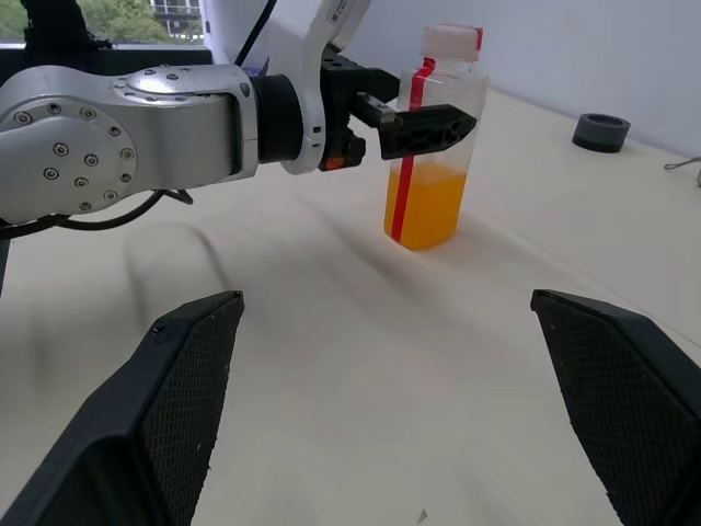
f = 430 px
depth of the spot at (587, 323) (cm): 8.1
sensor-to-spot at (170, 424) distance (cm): 6.4
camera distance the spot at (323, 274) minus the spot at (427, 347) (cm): 5.8
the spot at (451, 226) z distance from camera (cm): 37.5
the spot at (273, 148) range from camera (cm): 24.6
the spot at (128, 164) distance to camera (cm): 20.6
